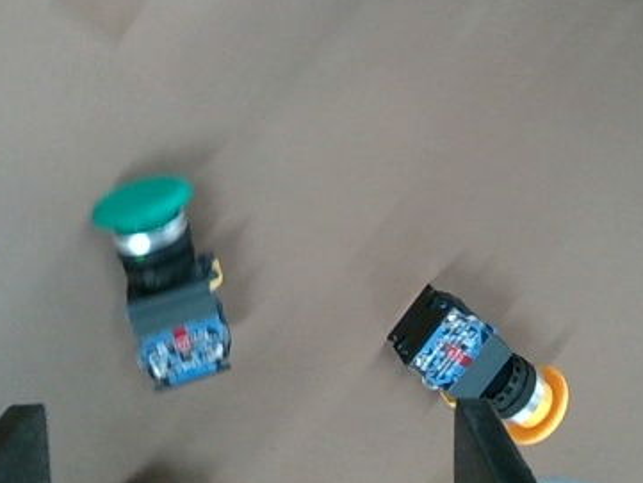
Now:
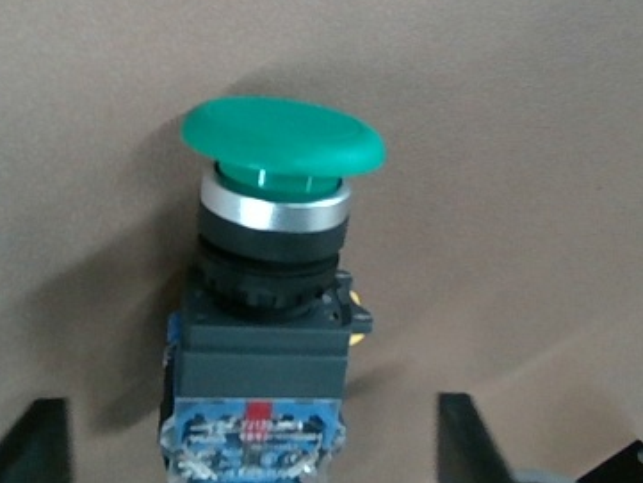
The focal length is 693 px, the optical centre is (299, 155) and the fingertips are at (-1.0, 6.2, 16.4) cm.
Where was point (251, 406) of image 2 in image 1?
[175, 332]
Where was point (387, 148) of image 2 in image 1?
[193, 187]
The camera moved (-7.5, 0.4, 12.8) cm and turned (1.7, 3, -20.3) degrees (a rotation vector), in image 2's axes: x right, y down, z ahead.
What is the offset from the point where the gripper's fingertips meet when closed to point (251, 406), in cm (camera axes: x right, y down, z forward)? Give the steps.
In image 1: (175, 332)
Lens distortion: small
With the camera's turn undone = (175, 332) rotated by (-1.7, -3, 20.3) degrees = (78, 294)
Shift in x = 78 - 251 = -173 px
Pixels from centre = 78 - 299 = -221 px
Depth = (focal length · move right - pixels from centre · move ahead) / shift = (693 · (-7.5) - (-221) · 12.8) / (-173) = (-5197.5 - (-2828.8)) / (-173) = -2368.7 / (-173) = 13.7 cm
Right of the camera = (x - centre x) · depth / focal length = (251 - 299) · 13.7 / 693 = -0.9 cm
Down from the camera = (y - centre y) · depth / focal length = (406 - 155) · 13.7 / 693 = 5.0 cm
From the fingertips = (right, down, depth) - fingertips = (-0.9, 5.0, 13.7) - (-1.0, 6.2, 16.4) = (0.1, -1.2, -2.7) cm
Would the fingertips close on that exact spot? maybe
